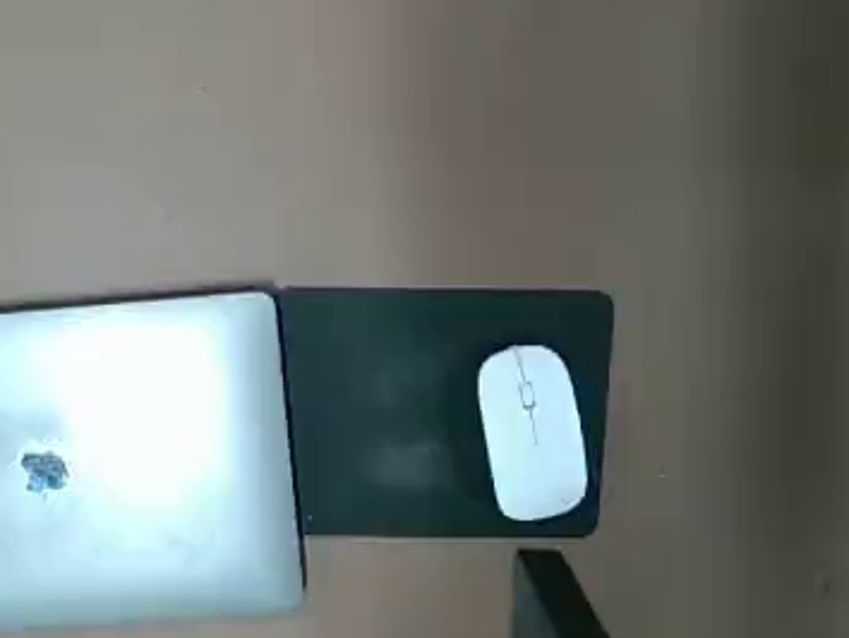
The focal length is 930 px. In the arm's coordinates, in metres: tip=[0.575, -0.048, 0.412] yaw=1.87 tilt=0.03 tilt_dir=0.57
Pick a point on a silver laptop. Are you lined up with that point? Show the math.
Silver laptop: pixel (104, 456)
Going straight down, the gripper lands at: (288, 235)
Gap right in the image ≈ -0.115 m
Gap up in the image ≈ -0.136 m
Image right, in the arm's axes = (cos(yaw), sin(yaw)) = (cos(1.87), sin(1.87)) = (-0.295, 0.956)
Image up, in the arm's axes = (-sin(yaw), cos(yaw)) = (-0.956, -0.295)
Move = gap right × image right + gap up × image up = -0.115 × (-0.295, 0.956) + (-0.136) × (-0.956, -0.295) = (0.164, -0.070) m
Target = tip + move = (0.575, -0.048) + (0.164, -0.070) = (0.739, -0.118) m
Length of the move = √(0.164² + (-0.070)²) = 0.178 m
Lined up (within 0.02 m)? 0.178 ≥ 0.02, so no
